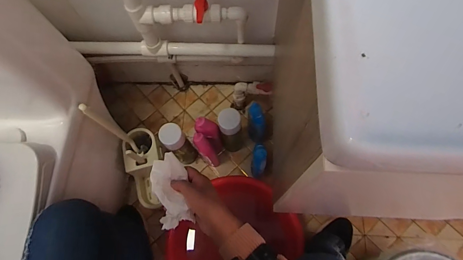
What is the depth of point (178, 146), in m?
0.856
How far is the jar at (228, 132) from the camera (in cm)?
90.0
